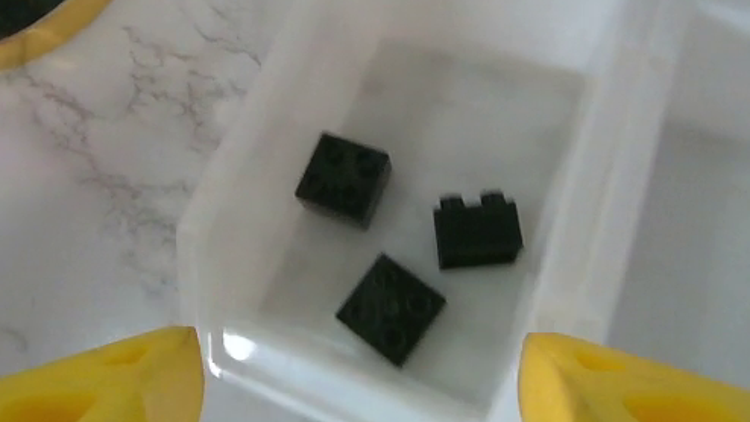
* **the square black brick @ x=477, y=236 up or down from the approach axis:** down
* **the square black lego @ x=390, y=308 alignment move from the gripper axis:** right: 0.01 meters / down: 0.09 meters
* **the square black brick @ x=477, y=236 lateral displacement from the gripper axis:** right: 0.04 meters
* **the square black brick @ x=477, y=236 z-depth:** 0.22 meters
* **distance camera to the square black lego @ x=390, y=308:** 0.23 meters
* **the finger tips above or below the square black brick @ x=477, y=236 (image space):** below
